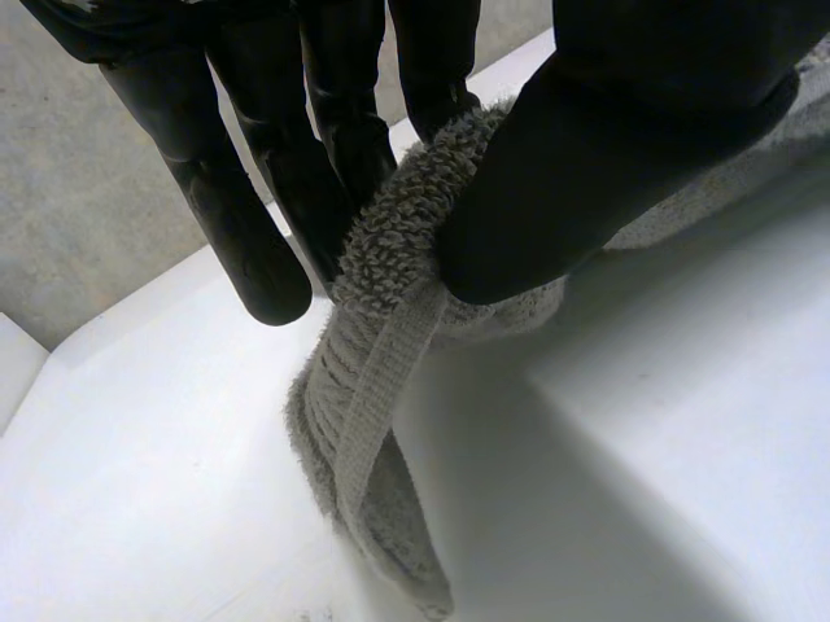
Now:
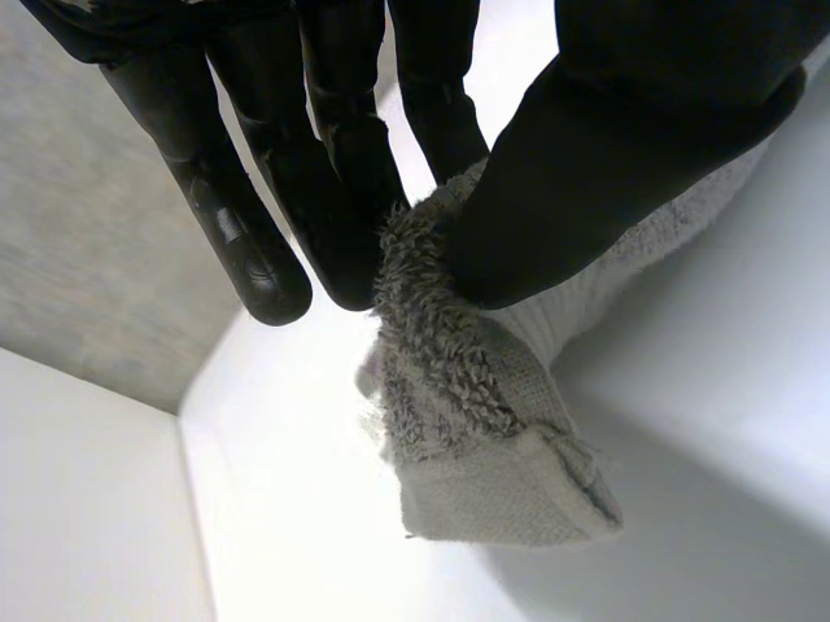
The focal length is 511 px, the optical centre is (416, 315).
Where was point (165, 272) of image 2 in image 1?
[106, 187]
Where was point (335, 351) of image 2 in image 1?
[223, 351]
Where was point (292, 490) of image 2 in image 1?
[64, 517]
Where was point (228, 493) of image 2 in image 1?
[14, 478]
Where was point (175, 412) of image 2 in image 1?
[51, 349]
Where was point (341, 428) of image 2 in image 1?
[166, 459]
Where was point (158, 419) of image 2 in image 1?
[28, 345]
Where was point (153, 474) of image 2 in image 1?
out of view
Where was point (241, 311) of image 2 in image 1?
[178, 266]
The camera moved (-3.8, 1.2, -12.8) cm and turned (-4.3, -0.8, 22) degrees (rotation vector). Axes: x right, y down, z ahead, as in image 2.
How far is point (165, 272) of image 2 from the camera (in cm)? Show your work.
Same point in image 1: (106, 187)
Lens distortion: small
With the camera's turn undone = (106, 187) rotated by (4.3, 0.8, -22) degrees = (79, 274)
Parallax in x = 79 − 165 = -86 px
Pixels from centre = 79 − 416 = -337 px
Depth = (focal length × move right − pixels from centre × move ahead) ÷ parallax = (511 × (-3.8) − (-337) × (-12.8)) ÷ (-86) = (-1941.8 − 4313.6) ÷ (-86) = -6255.4 ÷ (-86) = 72.7 cm
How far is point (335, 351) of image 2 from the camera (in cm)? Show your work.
Same point in image 1: (223, 351)
Lens distortion: small
With the camera's turn undone = (223, 351) rotated by (4.3, 0.8, -22) degrees = (252, 381)
Parallax in x = 252 − 335 = -83 px
Pixels from centre = 252 − 416 = -164 px
Depth = (focal length × move right − pixels from centre × move ahead) ÷ parallax = (511 × (-3.8) − (-164) × (-12.8)) ÷ (-83) = (-1941.8 − 2099.2) ÷ (-83) = -4041 ÷ (-83) = 48.7 cm
